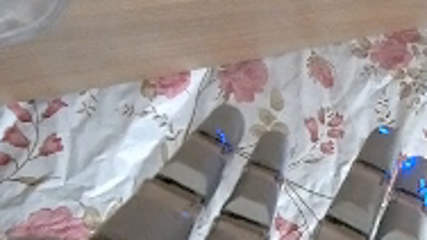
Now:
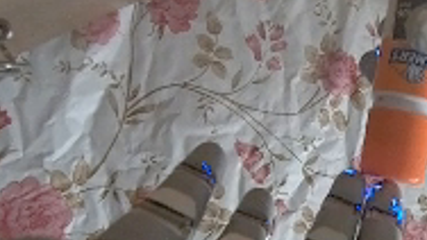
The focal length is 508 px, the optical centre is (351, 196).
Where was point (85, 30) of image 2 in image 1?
[155, 82]
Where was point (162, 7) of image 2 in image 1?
[232, 77]
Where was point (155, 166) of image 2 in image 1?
hidden
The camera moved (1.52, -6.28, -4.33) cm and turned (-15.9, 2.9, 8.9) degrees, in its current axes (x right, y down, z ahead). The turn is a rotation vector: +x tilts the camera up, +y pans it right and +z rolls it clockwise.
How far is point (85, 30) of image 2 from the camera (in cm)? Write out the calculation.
In image 1: (155, 82)
Lens distortion: small, but non-square pixels can throw off triangulation
Depth by eye ≈ 54.4 cm
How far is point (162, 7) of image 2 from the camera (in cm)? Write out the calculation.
In image 1: (232, 77)
Lens distortion: small, but non-square pixels can throw off triangulation
Depth by eye ≈ 58.1 cm
